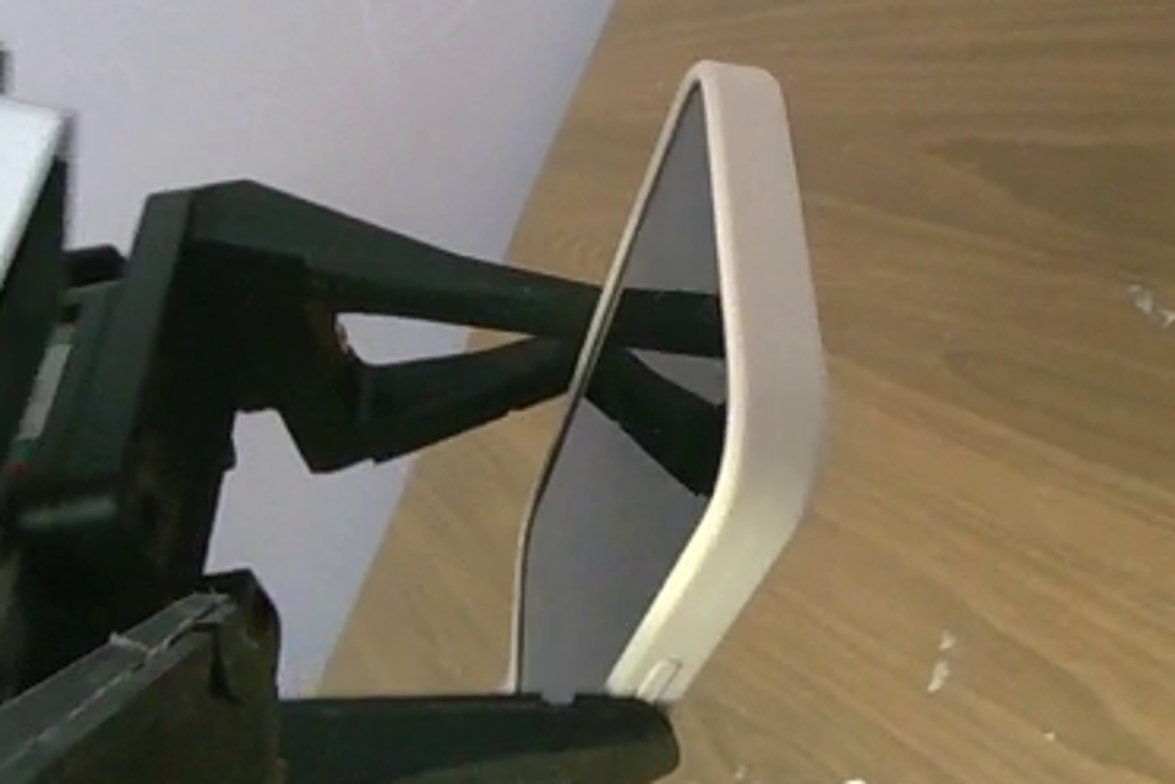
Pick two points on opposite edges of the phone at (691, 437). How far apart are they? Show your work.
Real size ≈ 8.0 cm
Opposite edges: (609, 691), (788, 141)
Size in pixels = √((788 - 609)² + (691 - 141)²) = 578 px
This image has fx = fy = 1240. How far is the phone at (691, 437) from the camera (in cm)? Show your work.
Distance from the camera = focal length · real size / size in pixels = 1240 · 8.0 / 578 = 17.2 cm
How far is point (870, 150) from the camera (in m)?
0.49
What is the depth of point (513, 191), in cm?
78.8
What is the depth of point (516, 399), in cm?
23.9
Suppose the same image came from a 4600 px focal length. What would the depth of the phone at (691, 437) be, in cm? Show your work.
Distance from the camera = focal length · real size / size in pixels = 4600 · 8.0 / 578 = 63.7 cm
